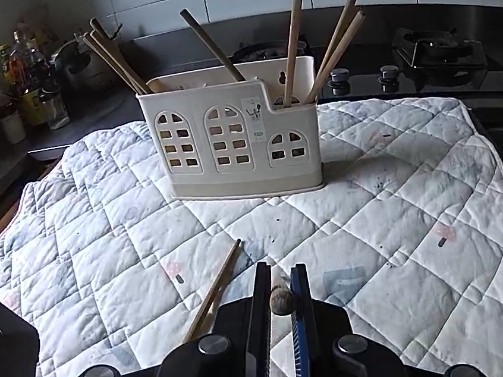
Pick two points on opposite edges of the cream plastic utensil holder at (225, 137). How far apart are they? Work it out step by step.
Physical size ≈ 18.4 cm
Edge pixels: (155, 143), (317, 121)
Size in pixels = √((317 − 155)² + (143 − 121)²) = 163 px
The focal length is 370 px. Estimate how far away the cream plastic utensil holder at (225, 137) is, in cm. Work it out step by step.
Depth = focal length × physical size ÷ size in pixels = 370 × 18.4 ÷ 163 = 41.8 cm
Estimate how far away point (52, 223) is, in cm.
44.7
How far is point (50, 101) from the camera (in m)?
0.819
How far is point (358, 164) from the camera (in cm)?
45.1
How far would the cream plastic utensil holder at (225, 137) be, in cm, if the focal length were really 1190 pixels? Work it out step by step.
Depth = focal length × physical size ÷ size in pixels = 1190 × 18.4 ÷ 163 = 134.3 cm
